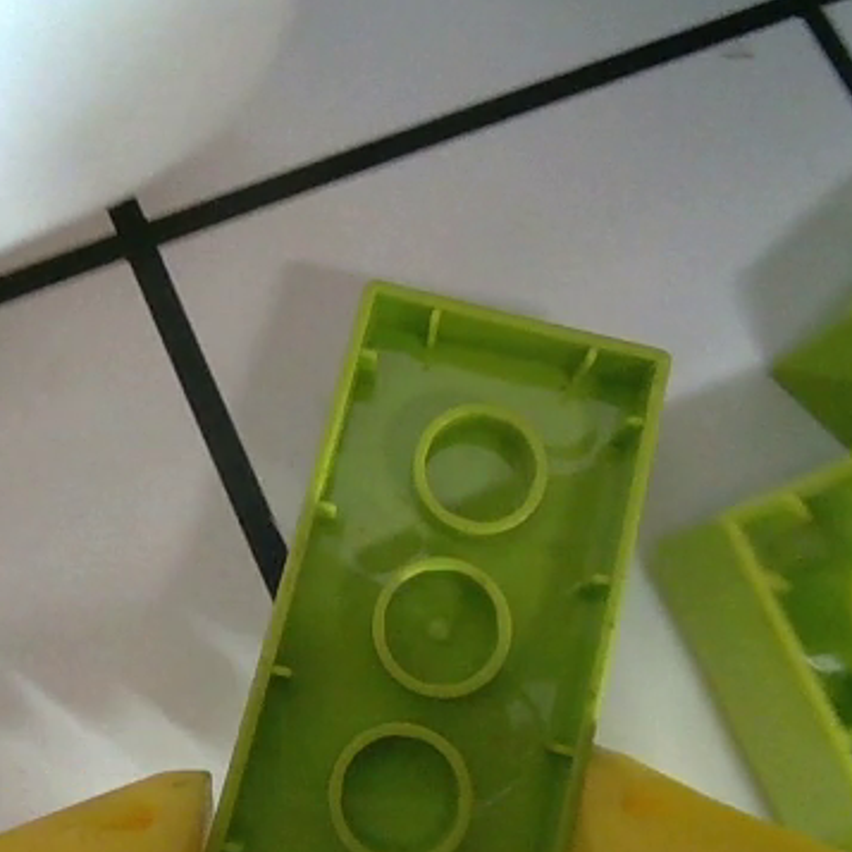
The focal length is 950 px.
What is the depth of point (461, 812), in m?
0.083
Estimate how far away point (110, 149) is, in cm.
9.9
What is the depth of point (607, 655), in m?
0.086
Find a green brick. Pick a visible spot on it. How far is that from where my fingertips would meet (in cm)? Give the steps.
Where the fingertips would meet: at (362, 817), depth: about 9.4 cm
Green brick: at (387, 843), depth: about 8.4 cm
Ahead = object depth - fingertip depth = 8.4 - 9.4 = -1.0 cm
Right of the fingertips: about 0.2 cm
Down from the fingertips: about -0.1 cm
Distance = sqrt(ahead^2 + right^2 + down^2) = sqrt((-1.0)^2 + 0.2^2 + (-0.1)^2) = 1.0 cm
